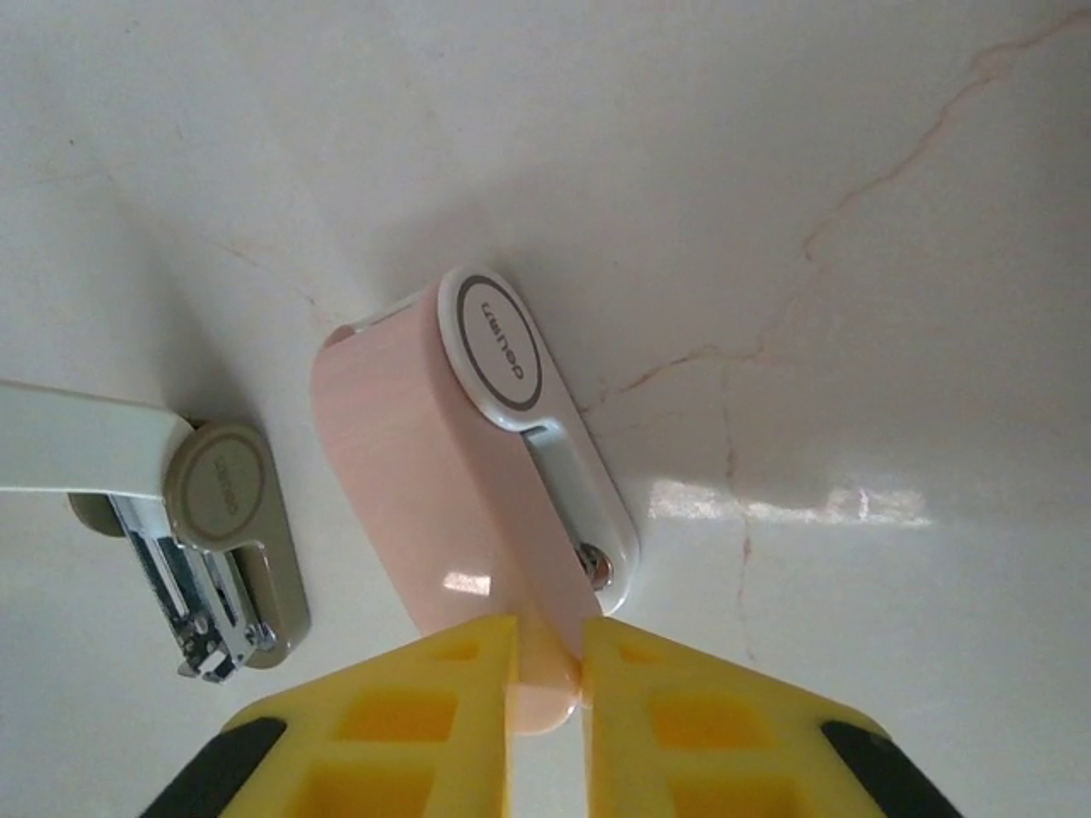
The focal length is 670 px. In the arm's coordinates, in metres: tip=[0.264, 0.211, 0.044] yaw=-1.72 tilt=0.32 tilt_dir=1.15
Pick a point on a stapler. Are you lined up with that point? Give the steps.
Stapler: at (191, 495)
Where the gripper would land: (551, 648)
Offset right in the picture ~ -0.073 m
Offset up in the picture ~ 0.006 m
Picture right, in the arm's axes = (cos(yaw), sin(yaw)) = (cos(-1.72), sin(-1.72)) = (-0.149, -0.989)
Picture up, in the arm's axes = (-sin(yaw), cos(yaw)) = (0.989, -0.149)
Move = offset right * picture right + offset up * picture up = -0.073 * (-0.149, -0.989) + 0.006 * (0.989, -0.149) = (0.017, 0.071) m
New position = tip + move = (0.264, 0.211) + (0.017, 0.071) = (0.281, 0.282) m
Length of the move = sqrt(0.017**2 + 0.071**2) = 0.073 m
Lined up (within 0.02 m)? 0.073 >= 0.02, so no
